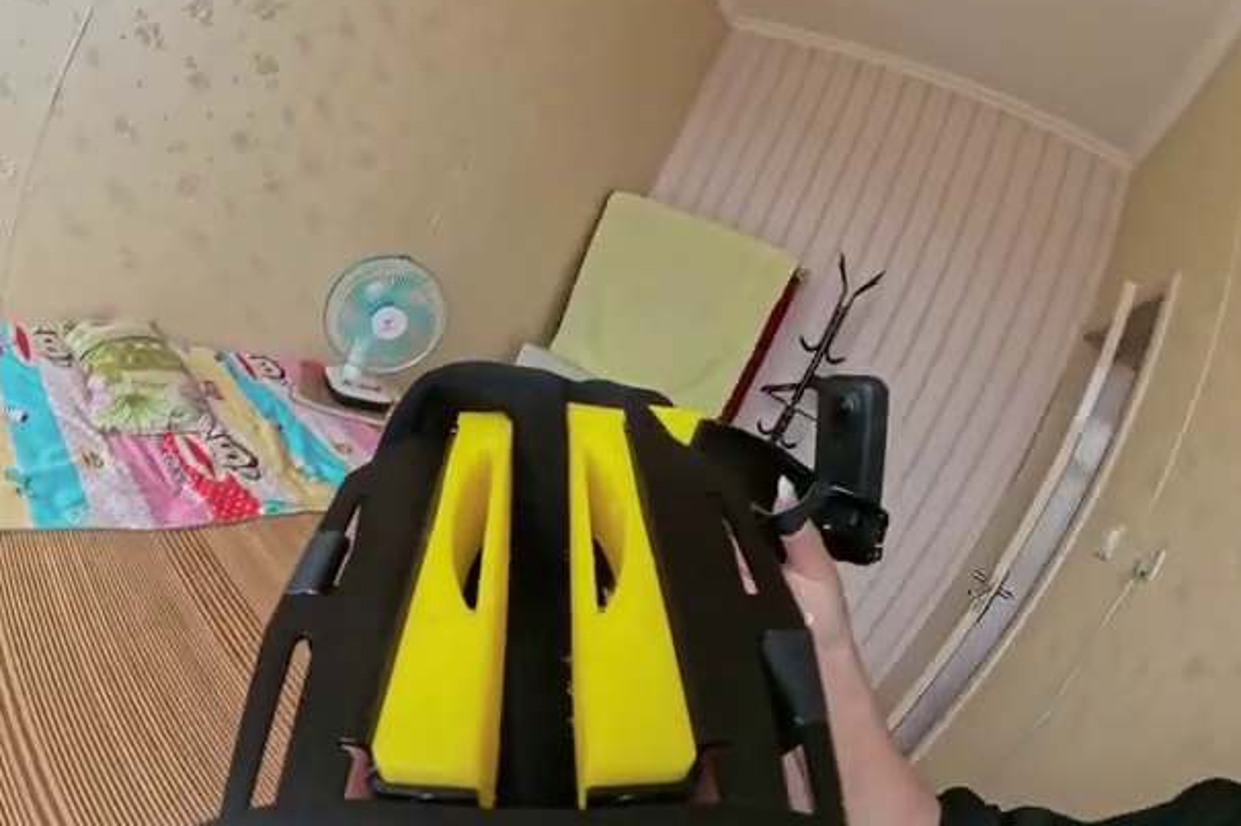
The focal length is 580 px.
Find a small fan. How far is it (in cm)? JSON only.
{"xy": [384, 318], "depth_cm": 187.9}
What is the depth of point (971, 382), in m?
2.319
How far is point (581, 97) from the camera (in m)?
2.433
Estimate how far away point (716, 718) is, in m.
0.066
